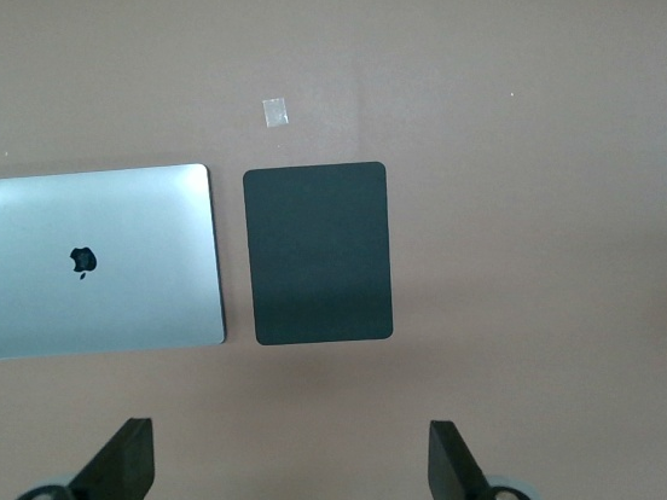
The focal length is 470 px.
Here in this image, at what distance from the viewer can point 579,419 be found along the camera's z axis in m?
0.576

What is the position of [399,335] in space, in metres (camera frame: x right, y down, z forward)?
(0.078, 0.102, 0.559)

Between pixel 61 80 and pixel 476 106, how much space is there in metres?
0.467

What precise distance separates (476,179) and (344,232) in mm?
161

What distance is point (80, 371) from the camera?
1.842 feet

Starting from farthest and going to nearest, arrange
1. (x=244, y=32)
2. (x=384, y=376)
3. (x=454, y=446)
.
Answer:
(x=384, y=376) > (x=244, y=32) > (x=454, y=446)

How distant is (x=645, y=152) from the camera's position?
1.753 feet

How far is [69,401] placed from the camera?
0.566m

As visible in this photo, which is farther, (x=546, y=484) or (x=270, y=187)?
(x=546, y=484)

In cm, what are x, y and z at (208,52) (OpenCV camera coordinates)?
(-13.9, -21.9, 51.5)

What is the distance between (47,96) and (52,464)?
45.2 centimetres

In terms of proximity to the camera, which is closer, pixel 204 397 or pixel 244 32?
pixel 244 32

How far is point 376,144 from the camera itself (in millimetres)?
530

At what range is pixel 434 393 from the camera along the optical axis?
22.42 inches

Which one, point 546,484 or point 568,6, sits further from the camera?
point 546,484

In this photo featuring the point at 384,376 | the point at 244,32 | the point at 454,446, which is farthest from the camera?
the point at 384,376

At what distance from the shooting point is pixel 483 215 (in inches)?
21.33

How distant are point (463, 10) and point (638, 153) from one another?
10.04 inches

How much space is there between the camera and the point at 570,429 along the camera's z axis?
0.577 metres

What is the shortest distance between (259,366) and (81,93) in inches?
14.76

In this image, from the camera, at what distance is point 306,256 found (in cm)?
54.4

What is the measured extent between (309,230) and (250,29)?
0.230 meters

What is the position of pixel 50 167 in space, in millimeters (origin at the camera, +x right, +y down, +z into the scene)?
(-327, -96, 530)
